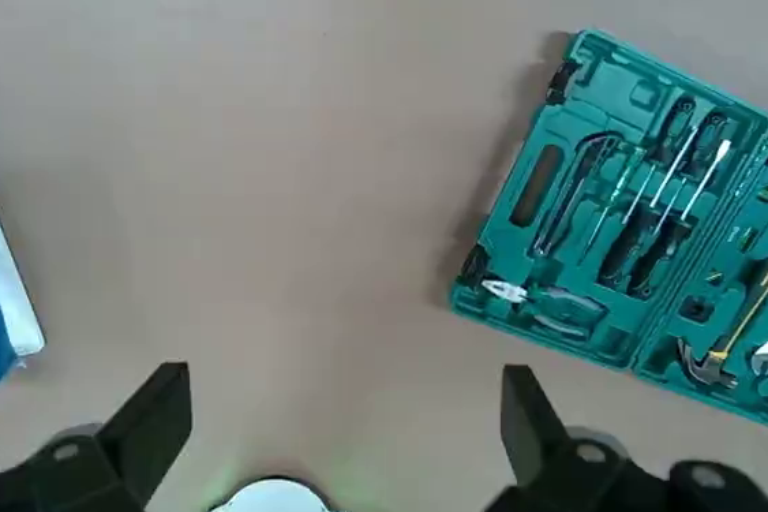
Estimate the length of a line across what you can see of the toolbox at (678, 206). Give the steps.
True size: about 35.6 cm
Endpoints: (620, 367), (721, 92)
Size in the image = sqrt((721 - 620)^2 + (367 - 92)^2) = 293 px
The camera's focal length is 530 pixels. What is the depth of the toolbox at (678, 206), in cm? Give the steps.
Depth = focal length * true size / size in the image = 530 * 35.6 / 293 = 64.4 cm
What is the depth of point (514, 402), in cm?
12.3
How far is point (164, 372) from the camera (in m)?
0.130
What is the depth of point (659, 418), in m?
0.735
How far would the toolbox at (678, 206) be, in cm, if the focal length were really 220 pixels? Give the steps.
Depth = focal length * true size / size in the image = 220 * 35.6 / 293 = 26.7 cm
